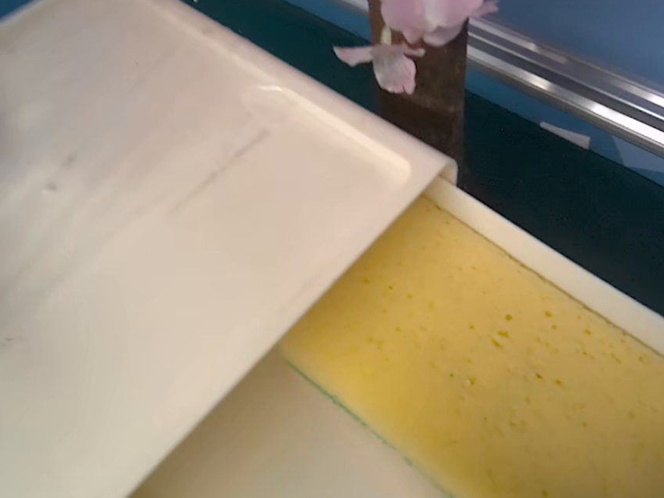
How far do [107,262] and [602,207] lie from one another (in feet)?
1.31

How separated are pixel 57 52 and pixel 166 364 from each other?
0.16m

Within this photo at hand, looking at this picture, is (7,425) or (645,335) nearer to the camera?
(7,425)

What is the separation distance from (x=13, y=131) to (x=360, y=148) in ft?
0.46

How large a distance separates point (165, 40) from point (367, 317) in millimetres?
150

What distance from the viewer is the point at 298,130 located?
20.6 centimetres

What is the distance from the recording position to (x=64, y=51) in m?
0.25

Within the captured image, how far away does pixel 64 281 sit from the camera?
181 millimetres

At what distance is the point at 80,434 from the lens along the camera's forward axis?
0.491ft

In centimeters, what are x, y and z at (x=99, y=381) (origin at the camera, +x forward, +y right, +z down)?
(15.9, -6.8, 3.7)

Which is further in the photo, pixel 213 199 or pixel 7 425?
pixel 213 199

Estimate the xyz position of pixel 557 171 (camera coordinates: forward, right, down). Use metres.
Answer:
(0.465, 0.206, -0.064)

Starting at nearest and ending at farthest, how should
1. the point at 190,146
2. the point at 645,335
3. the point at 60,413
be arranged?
1. the point at 60,413
2. the point at 645,335
3. the point at 190,146

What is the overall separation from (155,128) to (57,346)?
0.09 meters

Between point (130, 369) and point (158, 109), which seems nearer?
point (130, 369)

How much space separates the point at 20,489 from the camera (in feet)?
0.47

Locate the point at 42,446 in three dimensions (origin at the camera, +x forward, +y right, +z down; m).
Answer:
(0.150, -0.081, 0.052)

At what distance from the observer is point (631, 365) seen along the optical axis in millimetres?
169

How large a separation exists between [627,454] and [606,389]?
0.02m

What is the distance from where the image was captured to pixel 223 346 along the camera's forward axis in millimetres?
158

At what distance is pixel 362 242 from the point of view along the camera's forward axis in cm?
17.2

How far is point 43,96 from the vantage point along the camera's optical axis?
0.24 meters

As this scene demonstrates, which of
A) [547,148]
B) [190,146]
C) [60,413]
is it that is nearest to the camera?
[60,413]
